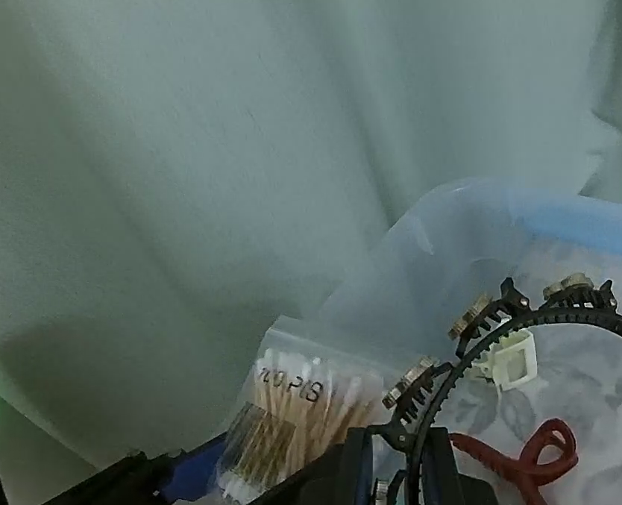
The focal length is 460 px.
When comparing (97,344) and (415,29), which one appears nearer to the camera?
(97,344)

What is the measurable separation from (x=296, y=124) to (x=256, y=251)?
86mm

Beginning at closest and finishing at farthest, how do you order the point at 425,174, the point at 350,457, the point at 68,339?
the point at 350,457 → the point at 68,339 → the point at 425,174

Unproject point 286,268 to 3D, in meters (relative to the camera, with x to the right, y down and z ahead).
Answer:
(-0.017, 0.011, 0.322)

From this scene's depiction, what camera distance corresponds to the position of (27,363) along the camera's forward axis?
0.199m

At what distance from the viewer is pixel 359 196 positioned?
0.335 metres

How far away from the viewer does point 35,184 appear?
0.203m

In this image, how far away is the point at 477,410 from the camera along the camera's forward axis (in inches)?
12.77

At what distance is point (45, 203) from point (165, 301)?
9.9 centimetres

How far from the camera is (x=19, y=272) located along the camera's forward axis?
19.8 cm

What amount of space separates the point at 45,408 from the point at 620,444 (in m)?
0.368

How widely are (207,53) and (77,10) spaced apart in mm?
79

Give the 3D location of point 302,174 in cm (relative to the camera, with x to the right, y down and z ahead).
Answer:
(-0.6, -5.1, 29.9)

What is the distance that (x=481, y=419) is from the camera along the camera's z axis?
1.040ft

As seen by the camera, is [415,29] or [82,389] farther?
[415,29]

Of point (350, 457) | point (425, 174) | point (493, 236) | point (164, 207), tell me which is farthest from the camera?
point (425, 174)

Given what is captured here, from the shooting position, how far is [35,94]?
0.635 feet

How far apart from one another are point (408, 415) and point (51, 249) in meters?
0.197

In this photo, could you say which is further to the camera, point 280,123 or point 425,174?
point 425,174

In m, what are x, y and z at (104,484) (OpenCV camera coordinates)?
(-0.073, 0.074, 0.130)

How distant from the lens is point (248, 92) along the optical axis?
0.256 metres

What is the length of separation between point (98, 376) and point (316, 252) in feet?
0.564

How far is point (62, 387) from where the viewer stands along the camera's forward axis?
0.709 ft
